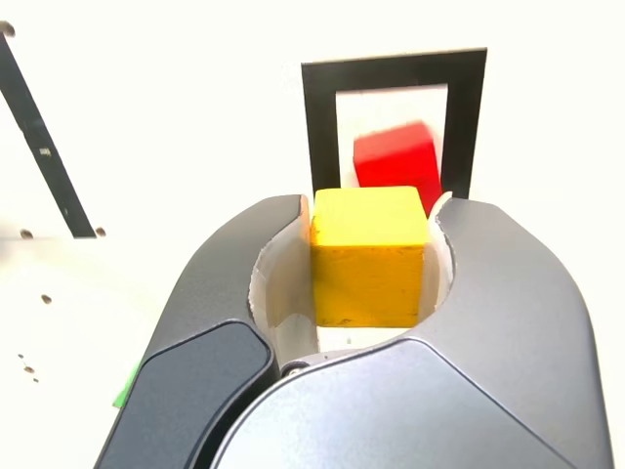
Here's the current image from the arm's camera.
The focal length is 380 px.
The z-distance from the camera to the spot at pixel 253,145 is 24 centimetres.
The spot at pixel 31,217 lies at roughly 29 centimetres from the camera.
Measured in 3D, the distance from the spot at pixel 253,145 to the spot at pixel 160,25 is 8 centimetres.
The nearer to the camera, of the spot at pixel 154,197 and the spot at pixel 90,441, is the spot at pixel 154,197.
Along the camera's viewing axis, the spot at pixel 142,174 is 26 centimetres out.
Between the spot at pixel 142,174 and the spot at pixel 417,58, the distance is 19 centimetres.
